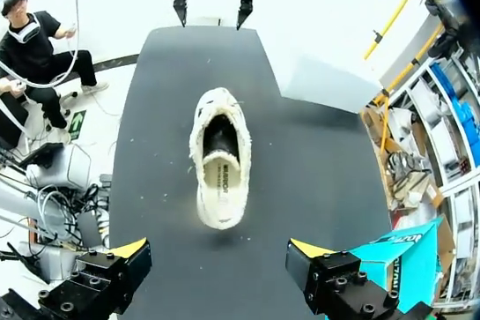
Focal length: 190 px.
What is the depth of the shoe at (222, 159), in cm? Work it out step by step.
True size ≈ 8.3 cm
Edges: (192, 159), (250, 159)
Size in pixels = 250 - 192 = 58 px
Depth = focal length × true size / size in pixels = 190 × 8.3 / 58 = 27.2 cm
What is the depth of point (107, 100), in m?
1.240
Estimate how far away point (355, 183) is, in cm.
36.6
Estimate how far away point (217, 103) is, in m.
0.289
